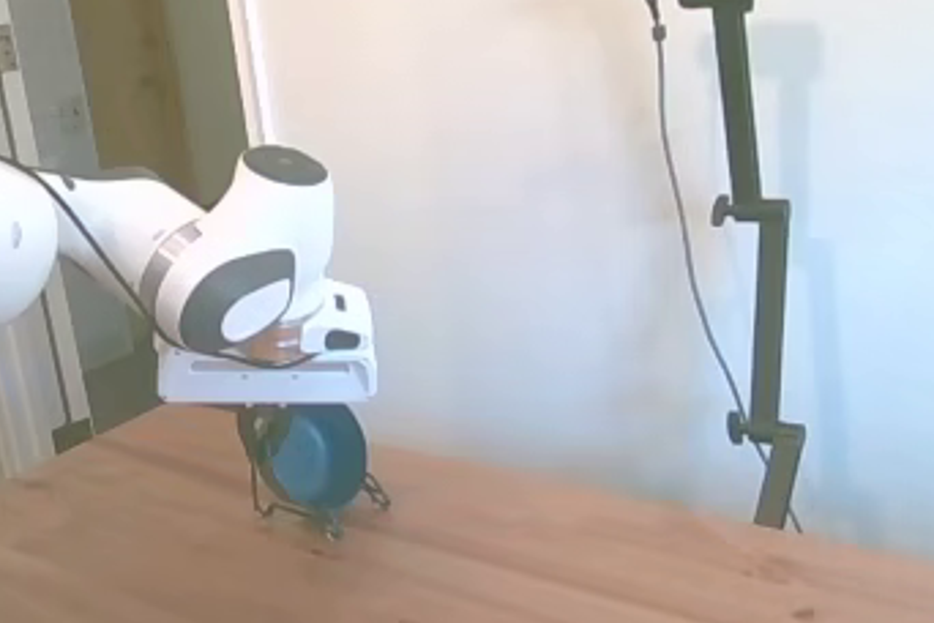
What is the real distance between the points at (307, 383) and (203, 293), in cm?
21.9
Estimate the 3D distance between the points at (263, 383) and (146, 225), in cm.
21.6
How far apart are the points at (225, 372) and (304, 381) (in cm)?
7.2
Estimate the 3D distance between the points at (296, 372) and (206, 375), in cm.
8.0
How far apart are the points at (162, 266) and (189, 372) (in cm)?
18.0
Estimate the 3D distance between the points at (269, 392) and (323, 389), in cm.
4.9
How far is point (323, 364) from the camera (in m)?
0.961
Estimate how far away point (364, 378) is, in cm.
96.9
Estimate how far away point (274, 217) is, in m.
0.814
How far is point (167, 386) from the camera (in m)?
0.956
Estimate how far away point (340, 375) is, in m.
0.967
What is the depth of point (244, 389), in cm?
96.7
